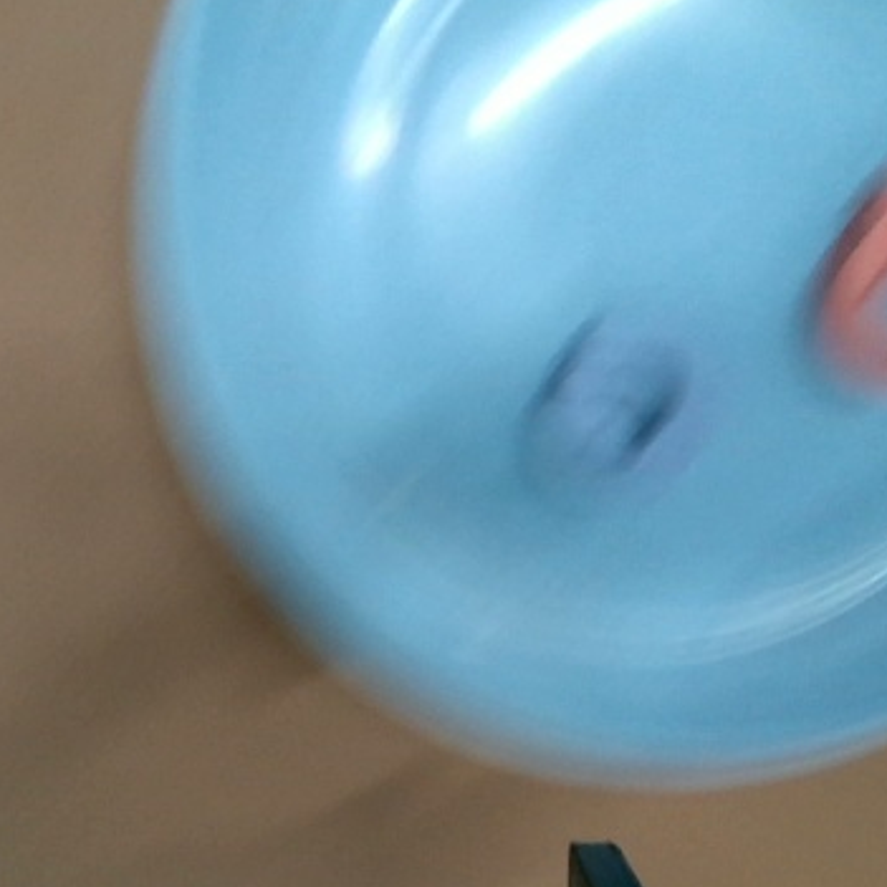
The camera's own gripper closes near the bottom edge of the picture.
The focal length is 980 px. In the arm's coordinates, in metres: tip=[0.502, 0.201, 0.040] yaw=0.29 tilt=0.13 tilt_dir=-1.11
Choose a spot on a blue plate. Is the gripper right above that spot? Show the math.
Blue plate: pixel (509, 173)
Spot straight below the gripper: (286, 738)
Offset right in the picture ≈ 0.042 m
Offset up in the picture ≈ 0.114 m
Picture right, in the arm's axes = (cos(yaw), sin(yaw)) = (cos(0.29), sin(0.29)) = (0.958, 0.286)
Picture up, in the arm's axes = (-sin(yaw), cos(yaw)) = (-0.286, 0.958)
Move = offset right × picture right + offset up × picture up = 0.042 × (0.958, 0.286) + 0.114 × (-0.286, 0.958) = (0.008, 0.121) m
Goal = tip + move = (0.502, 0.201) + (0.008, 0.121) = (0.510, 0.322) m
Distance to move = √(0.008² + 0.121²) = 0.121 m
Lined up (within 0.02 m)? 0.121 ≥ 0.02, so no
